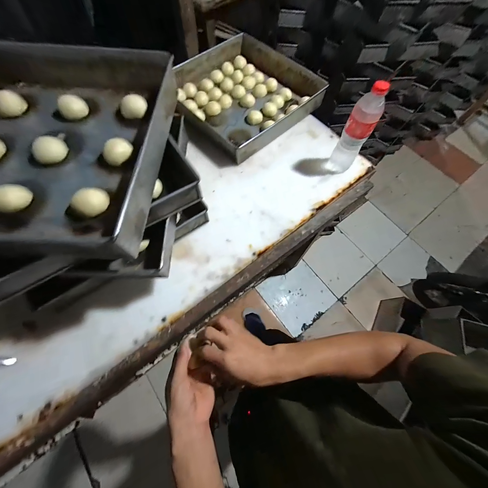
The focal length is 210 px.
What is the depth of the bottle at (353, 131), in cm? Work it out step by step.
Endpoints: (384, 80), (334, 172)
Real size ~ 26.7 cm
Size in the image = sqrt((384 - 334)**2 + (172 - 80)**2) = 105 px
Depth = focal length * real size / size in the image = 210 * 26.7 / 105 = 53.4 cm
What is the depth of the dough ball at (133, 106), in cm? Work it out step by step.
Endpoints: (119, 106), (147, 106)
Real size ~ 5.6 cm
Size in the image = 147 - 119 = 28 px
Depth = focal length * real size / size in the image = 210 * 5.6 / 28 = 42.0 cm
